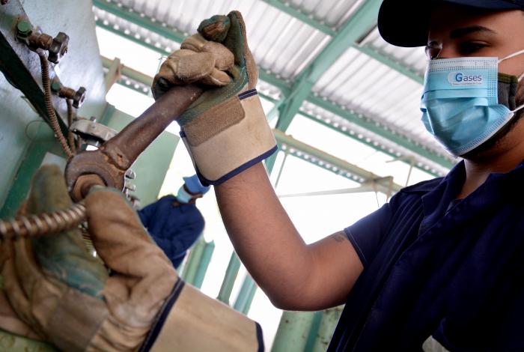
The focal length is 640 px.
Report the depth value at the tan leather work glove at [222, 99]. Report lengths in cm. 82.4 cm
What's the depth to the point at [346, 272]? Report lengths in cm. 90.0 cm
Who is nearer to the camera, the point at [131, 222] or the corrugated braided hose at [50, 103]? the point at [131, 222]
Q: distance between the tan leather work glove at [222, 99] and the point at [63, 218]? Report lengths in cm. 26.4 cm
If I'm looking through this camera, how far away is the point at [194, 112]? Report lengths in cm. 82.4 cm
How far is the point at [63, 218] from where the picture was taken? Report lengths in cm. 66.8 cm
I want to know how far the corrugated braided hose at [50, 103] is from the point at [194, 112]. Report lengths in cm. 31.1 cm
